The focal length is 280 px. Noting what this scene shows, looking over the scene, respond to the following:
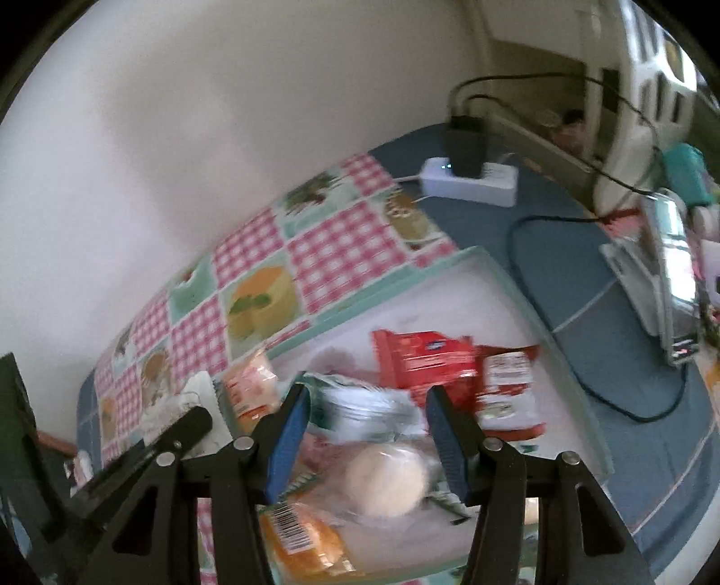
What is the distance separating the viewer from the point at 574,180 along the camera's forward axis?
11.04 inches

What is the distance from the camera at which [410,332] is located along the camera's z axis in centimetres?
24.8

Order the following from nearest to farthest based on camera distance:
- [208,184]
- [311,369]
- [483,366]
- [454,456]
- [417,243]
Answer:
[454,456] → [483,366] → [311,369] → [417,243] → [208,184]

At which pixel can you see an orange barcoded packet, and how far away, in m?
(302, 540), 0.154 m

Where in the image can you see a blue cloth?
(607,341)

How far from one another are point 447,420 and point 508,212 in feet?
0.90

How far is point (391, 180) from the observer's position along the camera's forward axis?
34.3 cm

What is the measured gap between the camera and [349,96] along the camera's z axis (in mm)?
321

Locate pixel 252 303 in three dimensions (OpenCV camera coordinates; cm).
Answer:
(-14.4, -1.8, 33.5)

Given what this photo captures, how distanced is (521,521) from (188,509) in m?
0.09

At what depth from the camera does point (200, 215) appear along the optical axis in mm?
379

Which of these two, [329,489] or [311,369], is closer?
[329,489]

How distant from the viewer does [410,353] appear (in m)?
0.19

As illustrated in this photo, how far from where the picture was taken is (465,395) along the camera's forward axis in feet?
0.59

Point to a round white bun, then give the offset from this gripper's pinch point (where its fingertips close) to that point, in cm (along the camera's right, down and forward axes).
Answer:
(386,481), offset (1.3, 6.9, 2.6)

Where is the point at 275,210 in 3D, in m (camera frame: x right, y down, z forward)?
(-0.136, -0.163, 0.384)

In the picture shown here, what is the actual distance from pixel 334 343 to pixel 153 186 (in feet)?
1.26

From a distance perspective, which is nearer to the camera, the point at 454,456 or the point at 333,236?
the point at 454,456

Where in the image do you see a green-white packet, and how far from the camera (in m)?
[361,402], 0.161 m

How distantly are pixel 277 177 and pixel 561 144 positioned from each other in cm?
49.8

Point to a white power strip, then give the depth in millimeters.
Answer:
(467, 182), 273 millimeters

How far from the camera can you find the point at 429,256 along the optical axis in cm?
27.7
